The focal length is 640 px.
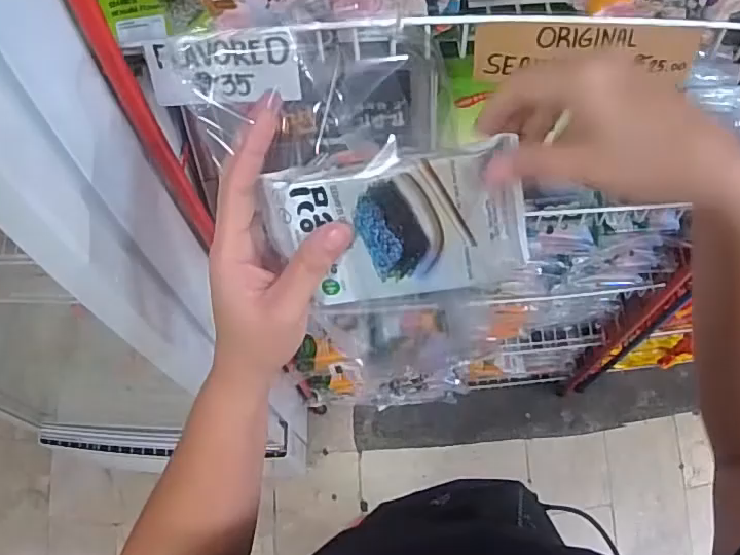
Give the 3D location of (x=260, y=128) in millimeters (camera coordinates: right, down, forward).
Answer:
(-60, -80, 334)

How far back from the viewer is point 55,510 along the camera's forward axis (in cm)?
141.8

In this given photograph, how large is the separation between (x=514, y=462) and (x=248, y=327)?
1.257 meters

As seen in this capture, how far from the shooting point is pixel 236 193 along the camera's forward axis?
33.8 cm

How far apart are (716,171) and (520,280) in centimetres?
67.1

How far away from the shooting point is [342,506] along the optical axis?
1.440 metres

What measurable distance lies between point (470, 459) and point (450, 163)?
50.51 inches

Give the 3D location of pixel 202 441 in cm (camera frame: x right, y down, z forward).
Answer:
(-10.4, 10.6, 38.4)

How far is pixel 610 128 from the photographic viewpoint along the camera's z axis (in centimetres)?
25.9

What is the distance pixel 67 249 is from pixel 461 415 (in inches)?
49.89

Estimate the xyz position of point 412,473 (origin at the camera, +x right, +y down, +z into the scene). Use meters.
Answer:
(0.103, 0.479, 1.492)

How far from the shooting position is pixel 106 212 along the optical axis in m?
0.433

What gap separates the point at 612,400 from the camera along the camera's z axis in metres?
1.491

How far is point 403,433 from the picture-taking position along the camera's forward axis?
1511mm

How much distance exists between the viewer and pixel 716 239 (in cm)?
28.3

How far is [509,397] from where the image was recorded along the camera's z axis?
5.060 feet
